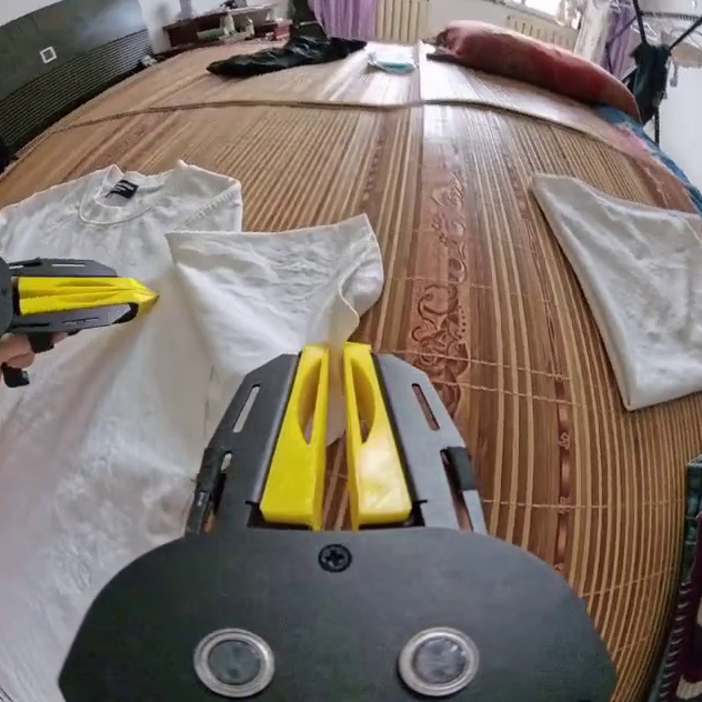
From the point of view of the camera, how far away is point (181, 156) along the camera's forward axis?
0.461 meters

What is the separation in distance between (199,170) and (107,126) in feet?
1.926

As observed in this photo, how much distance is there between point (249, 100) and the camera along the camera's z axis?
0.580 metres

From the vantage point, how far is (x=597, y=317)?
290mm

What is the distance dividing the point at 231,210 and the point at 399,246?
9.10 inches

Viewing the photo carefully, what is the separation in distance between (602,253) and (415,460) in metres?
0.422

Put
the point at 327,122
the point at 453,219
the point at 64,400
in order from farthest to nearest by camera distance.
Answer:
the point at 327,122
the point at 453,219
the point at 64,400

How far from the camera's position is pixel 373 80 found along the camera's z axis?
0.657 m

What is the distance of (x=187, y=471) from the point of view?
22.7 cm

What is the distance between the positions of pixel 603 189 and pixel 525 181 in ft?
0.564

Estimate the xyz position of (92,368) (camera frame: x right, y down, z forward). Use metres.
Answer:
(-0.270, 0.027, 0.263)

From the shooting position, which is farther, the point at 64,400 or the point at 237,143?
the point at 237,143

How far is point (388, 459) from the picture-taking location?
0.075 m

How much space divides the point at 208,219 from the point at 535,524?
1.600 feet

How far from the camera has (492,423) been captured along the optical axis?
0.247 meters

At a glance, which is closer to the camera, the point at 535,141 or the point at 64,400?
the point at 64,400

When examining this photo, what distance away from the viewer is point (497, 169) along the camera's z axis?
410 mm

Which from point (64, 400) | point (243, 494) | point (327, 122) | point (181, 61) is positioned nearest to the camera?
point (243, 494)

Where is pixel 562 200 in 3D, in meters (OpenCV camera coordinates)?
(0.306, -0.203, 0.353)

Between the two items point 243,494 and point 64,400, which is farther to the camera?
point 64,400

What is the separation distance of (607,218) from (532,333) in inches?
10.34

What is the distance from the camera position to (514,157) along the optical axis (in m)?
0.424

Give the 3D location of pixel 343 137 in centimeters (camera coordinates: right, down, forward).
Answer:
(-1.1, -38.7, 48.6)
